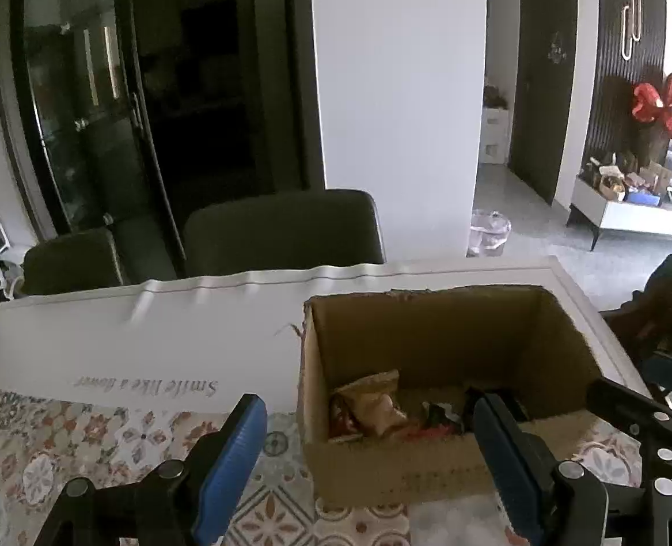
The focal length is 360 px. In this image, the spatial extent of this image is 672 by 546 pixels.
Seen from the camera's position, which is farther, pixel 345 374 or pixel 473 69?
pixel 473 69

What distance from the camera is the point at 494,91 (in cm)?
301.2

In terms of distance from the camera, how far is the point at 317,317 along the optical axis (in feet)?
1.050

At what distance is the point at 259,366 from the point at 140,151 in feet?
4.331

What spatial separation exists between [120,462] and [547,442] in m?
0.459

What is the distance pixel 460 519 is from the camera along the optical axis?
0.260 meters

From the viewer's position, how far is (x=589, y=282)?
162.6 cm

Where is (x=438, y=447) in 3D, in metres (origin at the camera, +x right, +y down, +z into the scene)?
(0.063, 0.109, 0.196)

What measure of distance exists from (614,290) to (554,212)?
98.4 centimetres

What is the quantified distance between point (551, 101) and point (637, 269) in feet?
4.783

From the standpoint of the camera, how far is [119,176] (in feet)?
4.503

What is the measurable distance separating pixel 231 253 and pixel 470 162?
1.024m

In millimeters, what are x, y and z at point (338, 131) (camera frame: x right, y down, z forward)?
(2, -508, 1202)

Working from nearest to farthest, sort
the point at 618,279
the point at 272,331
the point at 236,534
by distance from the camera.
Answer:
1. the point at 236,534
2. the point at 272,331
3. the point at 618,279

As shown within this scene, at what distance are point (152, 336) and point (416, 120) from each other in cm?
109.3

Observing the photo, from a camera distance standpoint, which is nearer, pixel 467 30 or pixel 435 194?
pixel 467 30

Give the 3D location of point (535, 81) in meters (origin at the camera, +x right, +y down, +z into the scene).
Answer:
(1.647, -1.716, 2.383)

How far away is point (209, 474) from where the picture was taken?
2.84 inches

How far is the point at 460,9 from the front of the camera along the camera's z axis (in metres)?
0.921

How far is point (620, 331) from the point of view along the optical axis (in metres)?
0.507

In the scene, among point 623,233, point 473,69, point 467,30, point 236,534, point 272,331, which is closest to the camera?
point 236,534

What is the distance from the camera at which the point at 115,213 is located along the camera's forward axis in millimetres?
1476

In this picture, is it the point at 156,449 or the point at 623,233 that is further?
the point at 623,233
